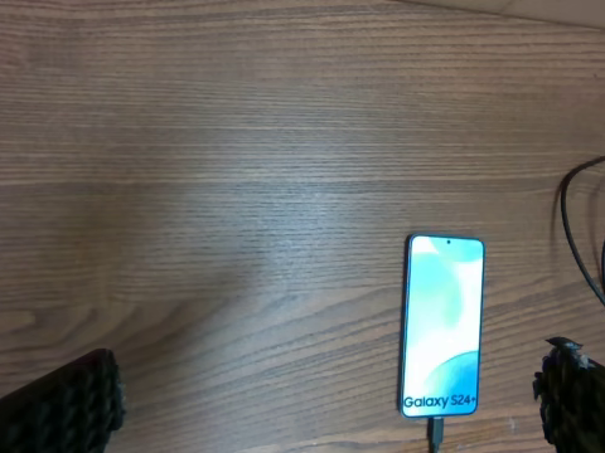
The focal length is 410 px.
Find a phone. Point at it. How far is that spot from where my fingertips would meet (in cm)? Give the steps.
Where the fingertips would meet: at (314, 372), depth ≈ 9.5 cm
Phone: at (445, 271), depth ≈ 35.9 cm
Ahead = object depth - fingertip depth = 35.9 - 9.5 = 26.4 cm
Right of the fingertips ≈ 11.2 cm
Down from the fingertips ≈ 0.5 cm
Total distance = √(ahead² + right² + down²) = √(26.4² + 11.2² + 0.5²) = 28.7 cm
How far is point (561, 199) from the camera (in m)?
0.40
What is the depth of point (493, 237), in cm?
38.4
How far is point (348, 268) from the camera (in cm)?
34.5
